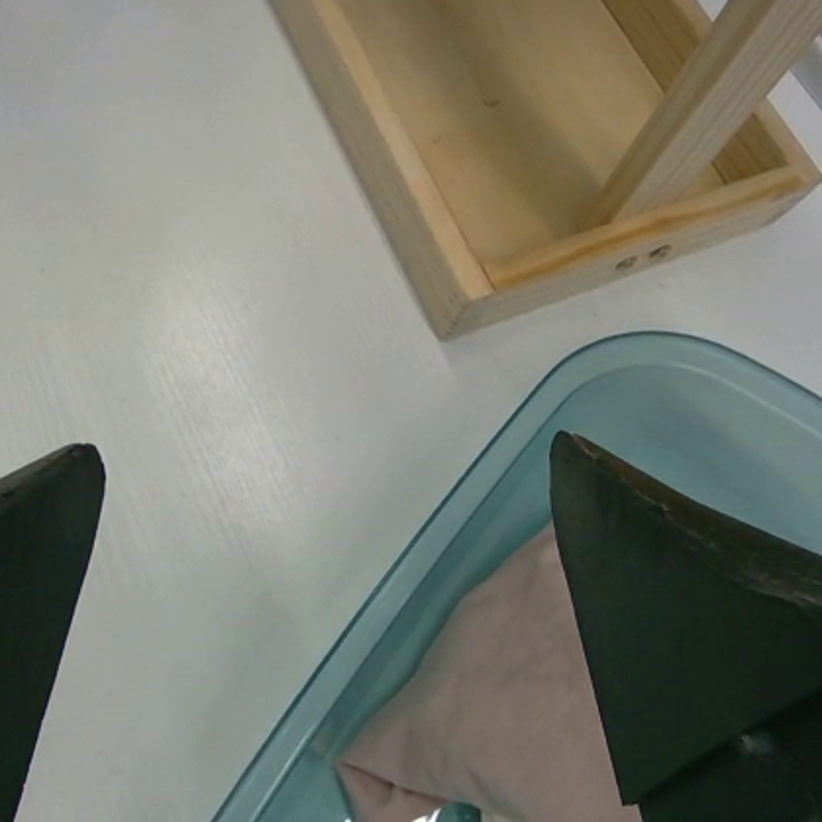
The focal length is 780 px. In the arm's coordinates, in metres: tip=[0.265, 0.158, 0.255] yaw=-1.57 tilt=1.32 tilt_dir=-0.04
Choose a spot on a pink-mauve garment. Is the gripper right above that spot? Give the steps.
Pink-mauve garment: pixel (493, 728)
Spot straight below the gripper: (260, 614)
Gap right in the image ≈ 0.092 m
Gap up in the image ≈ -0.049 m
Image right, in the arm's axes = (cos(yaw), sin(yaw)) = (cos(-1.57), sin(-1.57)) = (0.001, -1.000)
Image up, in the arm's axes = (-sin(yaw), cos(yaw)) = (1.000, 0.001)
Move = gap right * image right + gap up * image up = 0.092 * (0.001, -1.000) + (-0.049) * (1.000, 0.001) = (-0.049, -0.092) m
Goal = tip + move = (0.265, 0.158) + (-0.049, -0.092) = (0.216, 0.066) m
Distance to move = sqrt((-0.049)^2 + (-0.092)^2) = 0.104 m
Lined up (within 0.02 m)? 0.104 >= 0.02, so no
